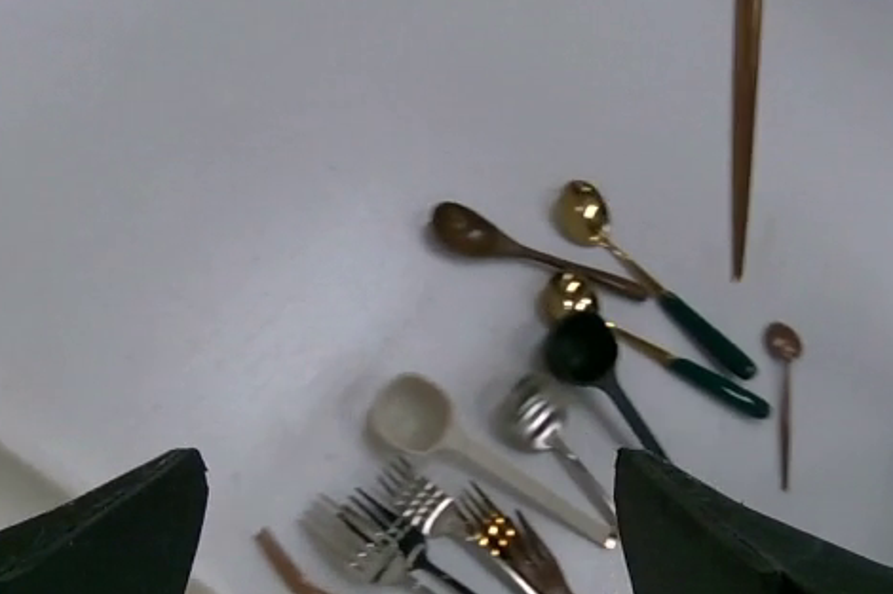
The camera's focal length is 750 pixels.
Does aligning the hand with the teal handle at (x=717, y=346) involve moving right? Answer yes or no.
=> Yes.
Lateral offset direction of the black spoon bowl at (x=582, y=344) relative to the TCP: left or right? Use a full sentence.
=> From the hand's current position, the black spoon bowl is to the right.
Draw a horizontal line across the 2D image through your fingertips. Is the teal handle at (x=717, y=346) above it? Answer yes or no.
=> Yes.
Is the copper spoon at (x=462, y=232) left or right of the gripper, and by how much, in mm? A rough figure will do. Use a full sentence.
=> The arm's lateral step to align the jaws with the copper spoon at (x=462, y=232) is 25mm to the right.
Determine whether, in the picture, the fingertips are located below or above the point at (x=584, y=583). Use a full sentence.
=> The fingertips appear above the point at (x=584, y=583) in the picture.
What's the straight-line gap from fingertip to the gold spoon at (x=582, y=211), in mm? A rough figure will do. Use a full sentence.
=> Measured at the fingertips, my distance to the gold spoon at (x=582, y=211) is 391mm.
